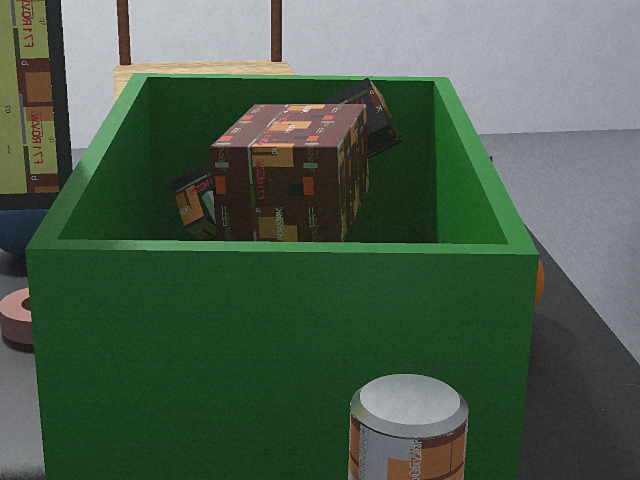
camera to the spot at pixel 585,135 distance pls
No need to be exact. Roughly 387cm
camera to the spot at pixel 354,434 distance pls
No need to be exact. Roughly 49cm
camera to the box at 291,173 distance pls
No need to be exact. Roughly 70cm
